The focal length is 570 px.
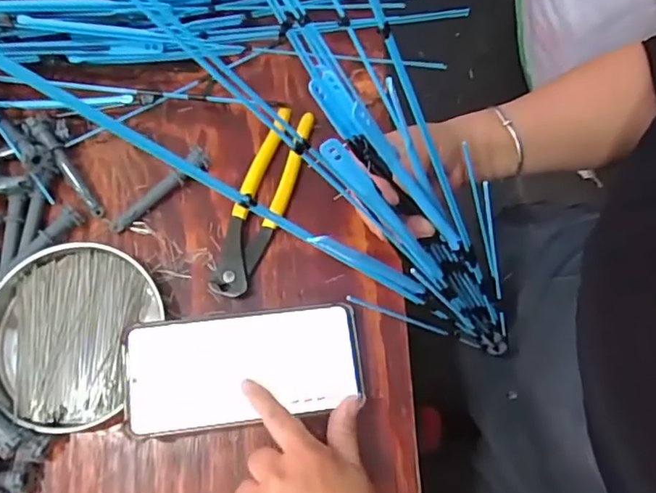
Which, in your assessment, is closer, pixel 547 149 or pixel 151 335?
pixel 151 335

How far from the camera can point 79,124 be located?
1.572 ft

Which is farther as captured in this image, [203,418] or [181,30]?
[181,30]

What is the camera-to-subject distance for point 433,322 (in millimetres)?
434

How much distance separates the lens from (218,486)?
15.55 inches

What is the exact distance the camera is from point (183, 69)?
488 millimetres

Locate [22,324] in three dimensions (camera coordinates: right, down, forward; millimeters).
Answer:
(-228, 58, 421)

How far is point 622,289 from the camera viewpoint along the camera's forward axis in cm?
30.5

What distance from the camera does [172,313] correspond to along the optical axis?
43.7 cm

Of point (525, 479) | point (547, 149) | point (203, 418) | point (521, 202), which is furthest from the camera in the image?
point (521, 202)

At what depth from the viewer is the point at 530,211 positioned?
62.4 centimetres

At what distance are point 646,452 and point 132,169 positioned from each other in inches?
15.82

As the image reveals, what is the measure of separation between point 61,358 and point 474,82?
1.227m

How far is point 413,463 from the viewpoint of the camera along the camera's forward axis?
1.332ft

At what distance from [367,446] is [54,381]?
0.755 feet

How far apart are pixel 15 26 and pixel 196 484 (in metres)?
0.375

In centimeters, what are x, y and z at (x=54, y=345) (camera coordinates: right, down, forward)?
(-20.1, 7.3, 41.6)

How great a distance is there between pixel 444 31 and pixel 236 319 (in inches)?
44.89

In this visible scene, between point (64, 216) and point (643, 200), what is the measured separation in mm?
397

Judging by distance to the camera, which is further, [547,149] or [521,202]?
[521,202]

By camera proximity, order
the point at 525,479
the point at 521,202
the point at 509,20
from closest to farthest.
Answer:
the point at 525,479 → the point at 521,202 → the point at 509,20

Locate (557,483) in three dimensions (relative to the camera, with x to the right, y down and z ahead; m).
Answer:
(0.188, 0.194, 0.479)

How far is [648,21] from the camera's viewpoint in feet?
3.110
